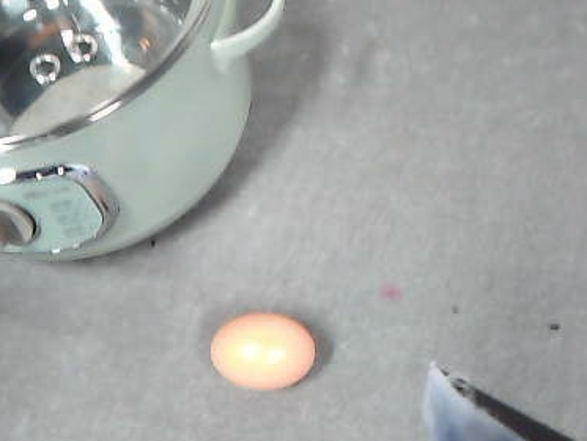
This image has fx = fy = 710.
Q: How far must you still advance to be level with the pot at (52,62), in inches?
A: 16.3 inches.
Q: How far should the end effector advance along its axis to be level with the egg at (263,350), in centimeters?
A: Estimated 23.5 centimeters.
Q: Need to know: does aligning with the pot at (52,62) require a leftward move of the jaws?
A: yes
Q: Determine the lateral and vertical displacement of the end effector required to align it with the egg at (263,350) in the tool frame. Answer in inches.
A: It's 1.4 inches right and 4.7 inches down.
